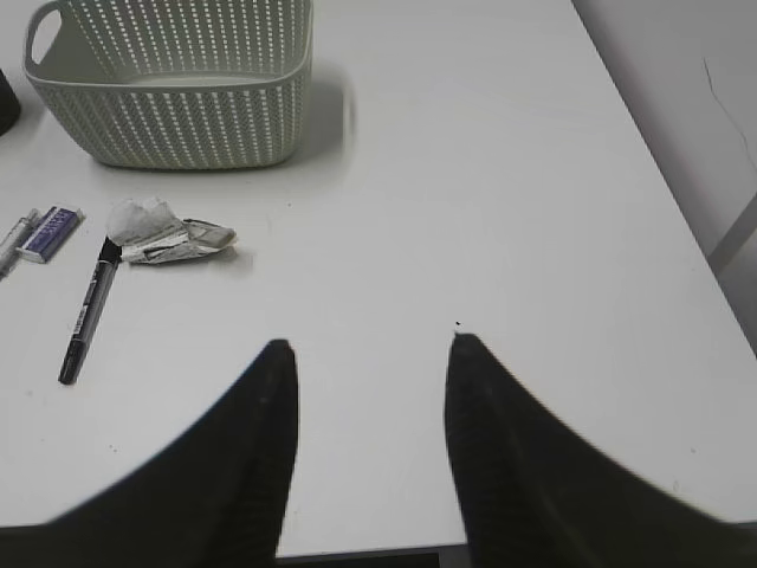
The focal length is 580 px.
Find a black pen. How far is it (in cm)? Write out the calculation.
Location: (109, 259)
Edges: (66, 385), (114, 243)
Size in pixels = √((114 - 66)² + (385 - 243)²) = 150 px
Actual size ≈ 10.4 cm
Depth = focal length · actual size / size in pixels = 580 · 10.4 / 150 = 40.2 cm
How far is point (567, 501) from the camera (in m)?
0.07
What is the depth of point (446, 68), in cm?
55.9
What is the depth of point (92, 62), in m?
0.50
